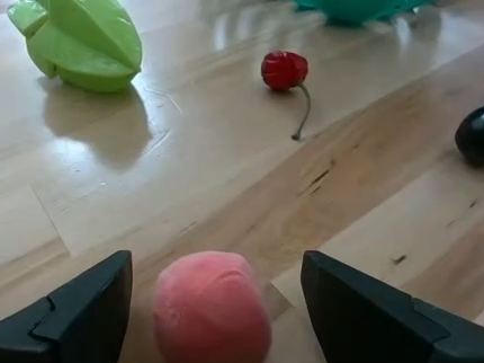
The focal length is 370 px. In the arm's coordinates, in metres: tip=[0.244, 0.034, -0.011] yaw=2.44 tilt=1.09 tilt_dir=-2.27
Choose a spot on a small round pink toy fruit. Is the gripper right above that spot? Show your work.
Small round pink toy fruit: at (212, 318)
Where the gripper would land: (223, 284)
Gap right in the picture: about -0.006 m
Gap up in the picture: about -0.024 m
Picture right, in the arm's axes = (cos(yaw), sin(yaw)) = (cos(2.44), sin(2.44)) = (-0.764, 0.645)
Picture up, in the arm's axes = (-sin(yaw), cos(yaw)) = (-0.645, -0.764)
Move = gap right * picture right + gap up * picture up = -0.006 * (-0.764, 0.645) + (-0.024) * (-0.645, -0.764) = (0.020, 0.014) m
Goal = tip + move = (0.244, 0.034) + (0.020, 0.014) = (0.264, 0.048) m
Distance to move = sqrt(0.020^2 + 0.014^2) = 0.024 m
Lined up (within 0.02 m)? 0.024 >= 0.02, so no
